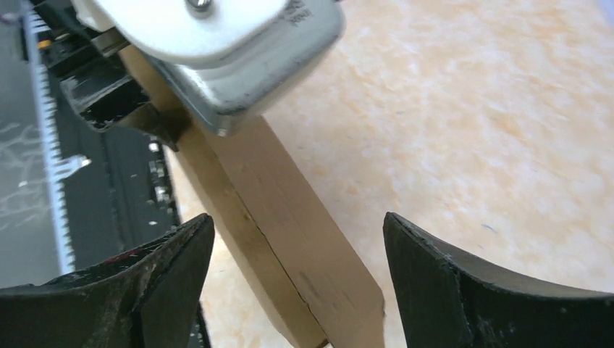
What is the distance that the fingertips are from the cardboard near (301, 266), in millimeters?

34 mm

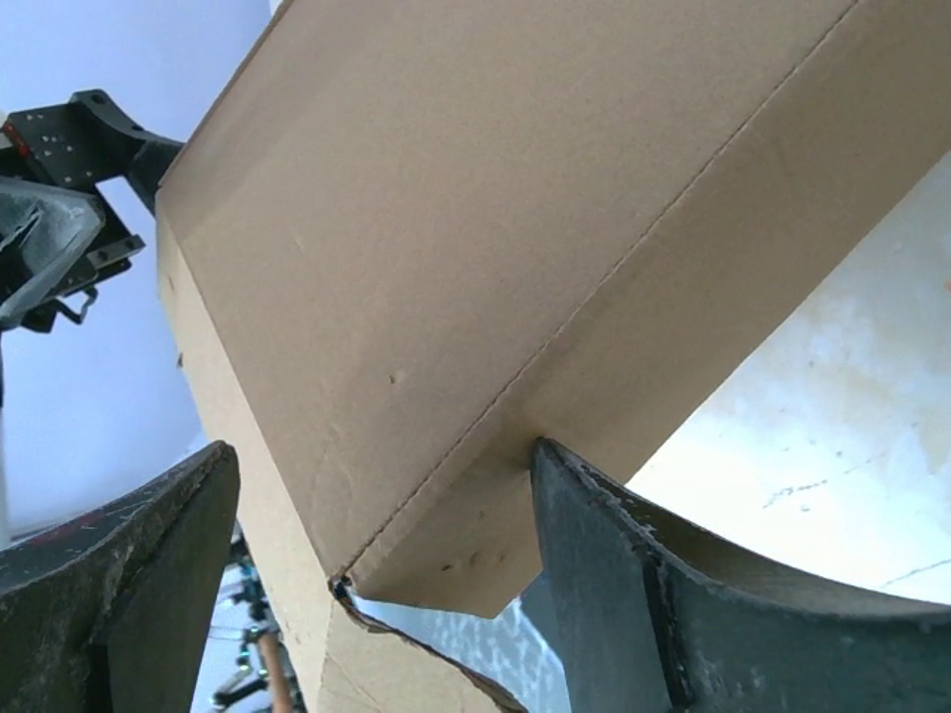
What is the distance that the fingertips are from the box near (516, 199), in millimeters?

65 mm

